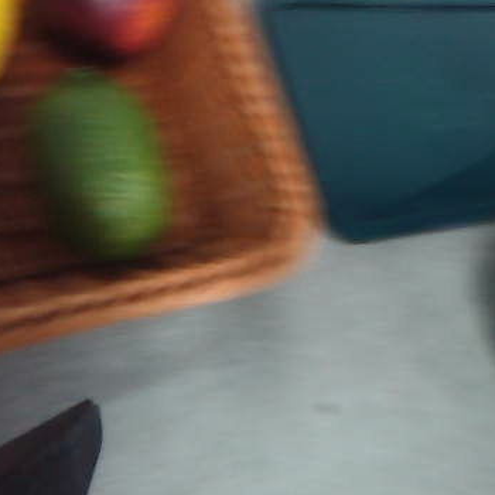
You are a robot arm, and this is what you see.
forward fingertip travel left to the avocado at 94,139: 155mm.
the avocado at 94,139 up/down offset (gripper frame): 26mm up.
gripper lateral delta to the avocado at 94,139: 100mm to the left.
